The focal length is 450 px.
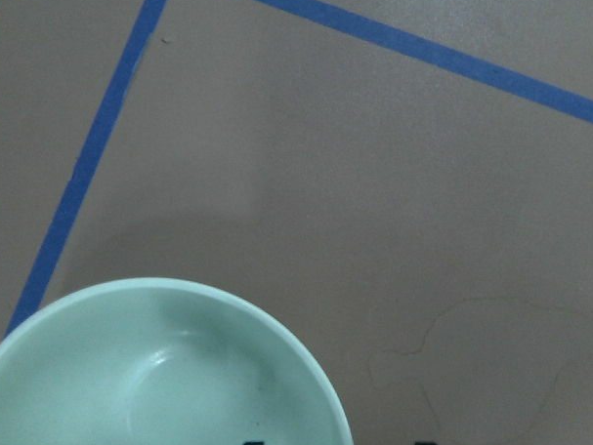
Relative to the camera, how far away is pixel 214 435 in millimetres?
194

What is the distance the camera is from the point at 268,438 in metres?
0.193

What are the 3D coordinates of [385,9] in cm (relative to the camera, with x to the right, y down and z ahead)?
(4.1, -9.9, 20.7)

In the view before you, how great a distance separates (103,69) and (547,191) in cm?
21.2

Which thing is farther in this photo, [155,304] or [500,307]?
[500,307]

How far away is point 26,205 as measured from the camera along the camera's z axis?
0.209 meters

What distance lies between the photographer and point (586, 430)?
0.201 m

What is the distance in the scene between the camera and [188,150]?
208mm

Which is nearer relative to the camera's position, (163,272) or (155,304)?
(155,304)

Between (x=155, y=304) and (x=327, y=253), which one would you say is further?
(x=327, y=253)

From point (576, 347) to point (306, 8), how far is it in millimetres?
198

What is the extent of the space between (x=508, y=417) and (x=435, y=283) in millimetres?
68

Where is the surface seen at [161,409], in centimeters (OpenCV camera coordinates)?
(-5.8, 8.0, 19.4)

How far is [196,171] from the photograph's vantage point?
0.208 metres

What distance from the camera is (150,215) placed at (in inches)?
8.17

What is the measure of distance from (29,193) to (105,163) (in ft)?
0.123

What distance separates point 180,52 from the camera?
0.209 m

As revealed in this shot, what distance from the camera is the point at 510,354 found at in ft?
0.663

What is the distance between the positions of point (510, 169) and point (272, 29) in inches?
5.00

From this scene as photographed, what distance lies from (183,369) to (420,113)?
155 mm

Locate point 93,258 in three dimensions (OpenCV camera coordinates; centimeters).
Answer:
(-9.3, 1.6, 20.8)
